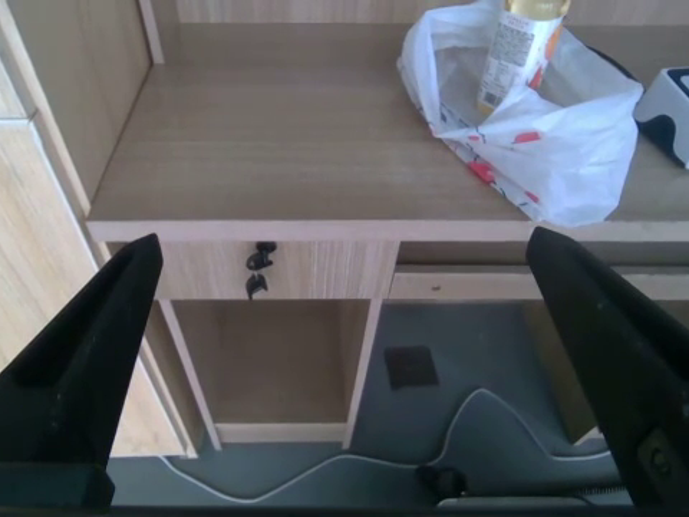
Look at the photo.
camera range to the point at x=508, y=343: 121cm
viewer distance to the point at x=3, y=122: 36cm
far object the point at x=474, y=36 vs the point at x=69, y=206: the point at x=474, y=36
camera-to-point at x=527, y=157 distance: 48cm
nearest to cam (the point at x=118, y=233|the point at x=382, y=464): the point at x=118, y=233
